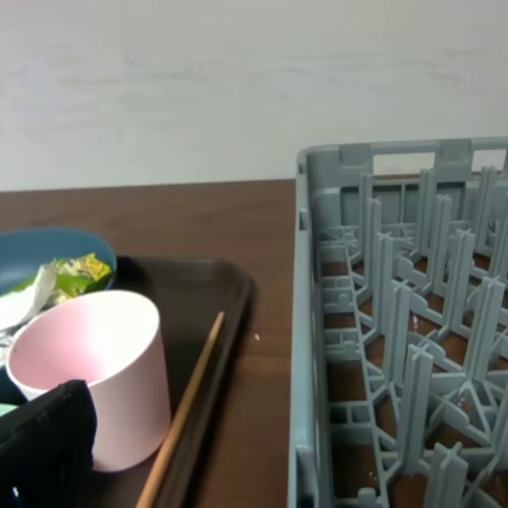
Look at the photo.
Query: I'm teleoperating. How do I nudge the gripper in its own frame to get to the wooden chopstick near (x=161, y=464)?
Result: You'd move 3.4 inches left, 5.9 inches down and 4.5 inches forward.
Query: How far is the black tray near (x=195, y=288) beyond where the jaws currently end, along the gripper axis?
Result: 11.4 inches more.
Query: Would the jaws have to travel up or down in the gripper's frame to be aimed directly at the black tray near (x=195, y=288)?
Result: In gripper coordinates, the vertical direction toward the black tray near (x=195, y=288) is down.
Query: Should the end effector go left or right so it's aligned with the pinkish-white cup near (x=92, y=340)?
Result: I'd say left.
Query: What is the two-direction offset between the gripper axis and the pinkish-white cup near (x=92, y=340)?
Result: You'd move 5.2 inches left and 3.6 inches down.
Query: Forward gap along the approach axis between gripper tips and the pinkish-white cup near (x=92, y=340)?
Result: 6.1 inches more.
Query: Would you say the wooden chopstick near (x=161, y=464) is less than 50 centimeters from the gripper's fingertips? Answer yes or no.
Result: Yes.
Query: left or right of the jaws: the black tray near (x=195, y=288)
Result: Left!
